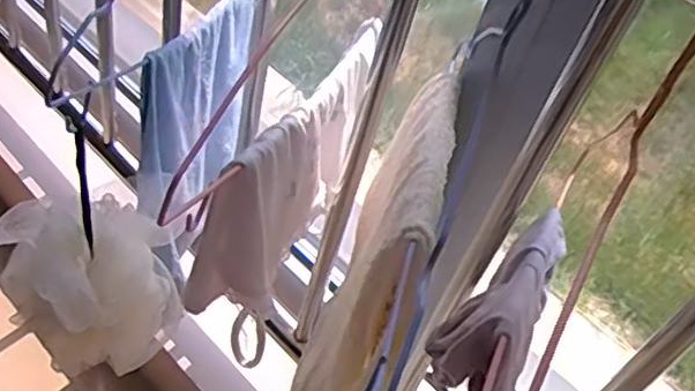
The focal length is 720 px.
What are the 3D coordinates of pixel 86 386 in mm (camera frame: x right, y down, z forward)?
(-365, 268, 969)

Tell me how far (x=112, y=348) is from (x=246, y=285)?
0.137 m

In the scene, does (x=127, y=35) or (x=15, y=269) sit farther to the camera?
(x=127, y=35)

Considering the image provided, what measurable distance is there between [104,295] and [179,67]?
19.0cm

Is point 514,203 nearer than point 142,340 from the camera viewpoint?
Yes

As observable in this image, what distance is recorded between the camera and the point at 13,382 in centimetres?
97.7

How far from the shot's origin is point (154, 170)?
1.974ft

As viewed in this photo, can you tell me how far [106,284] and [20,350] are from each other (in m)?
0.589

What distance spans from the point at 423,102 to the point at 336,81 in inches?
2.83

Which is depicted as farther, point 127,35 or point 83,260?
point 127,35

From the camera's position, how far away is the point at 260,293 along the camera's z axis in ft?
1.693

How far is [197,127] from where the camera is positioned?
65.3 centimetres

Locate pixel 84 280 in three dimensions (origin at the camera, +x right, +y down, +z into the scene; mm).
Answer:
(-192, 63, 507)

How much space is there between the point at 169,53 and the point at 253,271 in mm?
179

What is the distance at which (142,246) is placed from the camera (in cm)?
55.2

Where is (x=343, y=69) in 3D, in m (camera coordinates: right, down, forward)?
(-0.005, -0.109, 0.623)

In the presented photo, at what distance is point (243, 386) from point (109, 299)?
1.244ft

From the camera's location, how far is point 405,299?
536 mm

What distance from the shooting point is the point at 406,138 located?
58.9 centimetres

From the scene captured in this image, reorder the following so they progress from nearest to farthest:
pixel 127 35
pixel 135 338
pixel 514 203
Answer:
pixel 514 203 < pixel 135 338 < pixel 127 35

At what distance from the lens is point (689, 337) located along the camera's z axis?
452 mm

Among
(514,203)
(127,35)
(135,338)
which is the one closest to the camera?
(514,203)

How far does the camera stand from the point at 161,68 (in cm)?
53.3
